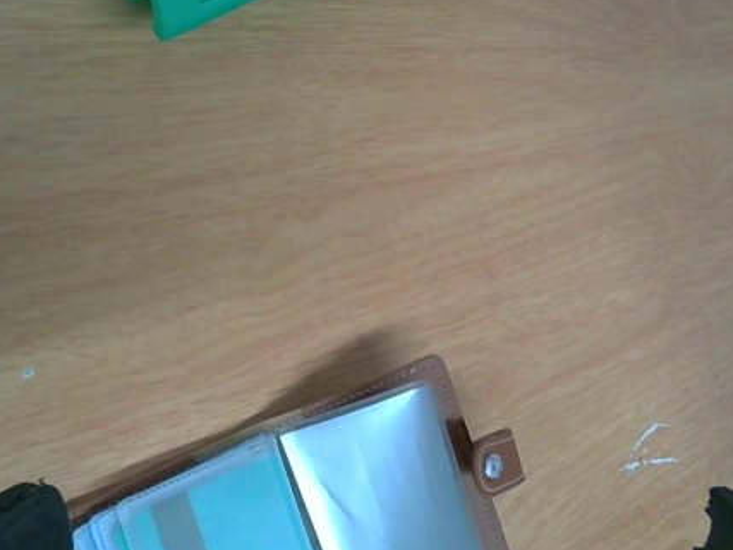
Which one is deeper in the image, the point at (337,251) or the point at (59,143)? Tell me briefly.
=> The point at (337,251), it's more distant.
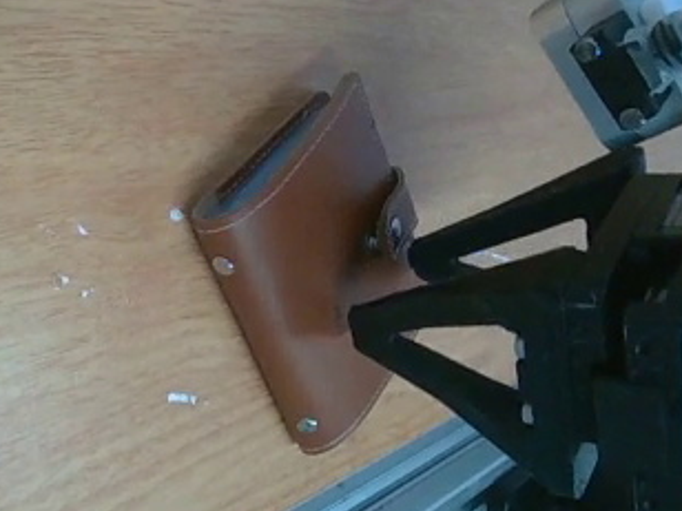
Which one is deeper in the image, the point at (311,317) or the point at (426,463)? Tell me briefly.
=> The point at (426,463), it's more distant.
